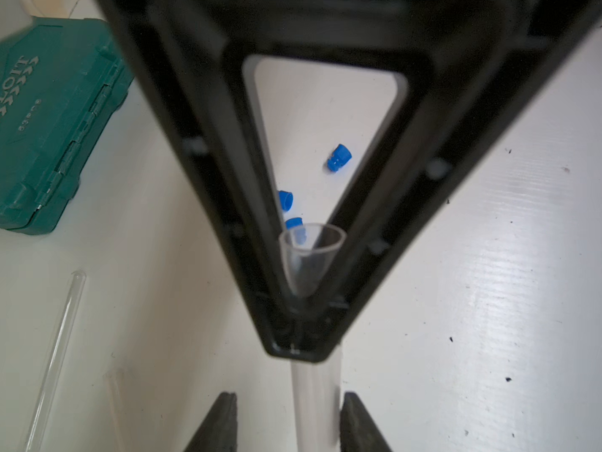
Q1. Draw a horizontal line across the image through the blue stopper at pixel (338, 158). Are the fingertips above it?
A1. No.

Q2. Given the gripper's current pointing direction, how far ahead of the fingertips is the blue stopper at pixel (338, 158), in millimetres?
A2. 203 millimetres.

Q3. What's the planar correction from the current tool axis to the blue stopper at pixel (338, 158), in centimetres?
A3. Right by 5 centimetres, then up by 4 centimetres.

